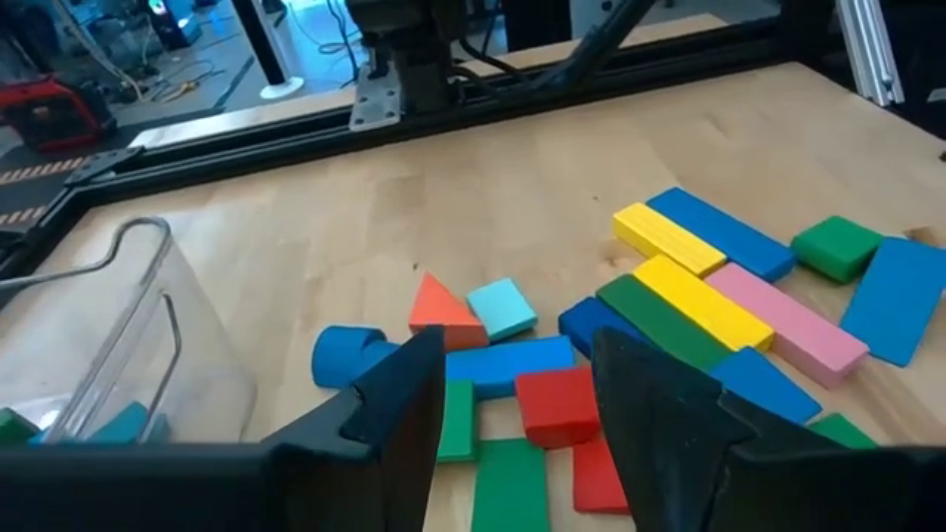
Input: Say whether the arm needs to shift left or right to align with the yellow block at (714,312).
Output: Right
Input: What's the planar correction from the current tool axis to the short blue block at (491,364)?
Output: Left: 0.3 cm, down: 7.0 cm
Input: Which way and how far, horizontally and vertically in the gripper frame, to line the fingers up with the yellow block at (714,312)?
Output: Right: 10.9 cm, down: 4.6 cm
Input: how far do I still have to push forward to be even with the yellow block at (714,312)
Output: 12.3 cm
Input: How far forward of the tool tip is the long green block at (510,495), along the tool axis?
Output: 5.2 cm
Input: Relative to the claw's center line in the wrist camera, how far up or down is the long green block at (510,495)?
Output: Down: 9.4 cm
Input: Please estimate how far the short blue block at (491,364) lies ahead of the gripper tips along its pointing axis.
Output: 11.3 cm
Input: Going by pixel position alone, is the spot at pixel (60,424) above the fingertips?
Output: No
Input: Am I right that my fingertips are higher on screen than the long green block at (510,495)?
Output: Yes
